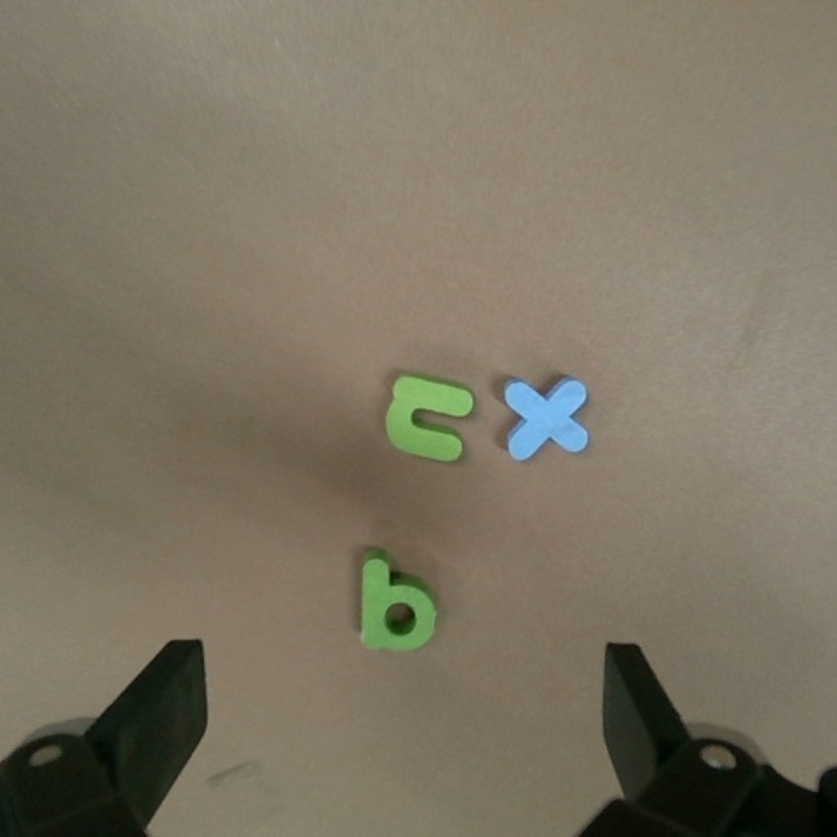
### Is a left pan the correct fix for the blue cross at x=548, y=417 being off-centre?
no

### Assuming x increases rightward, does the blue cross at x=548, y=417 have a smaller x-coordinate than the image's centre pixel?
no

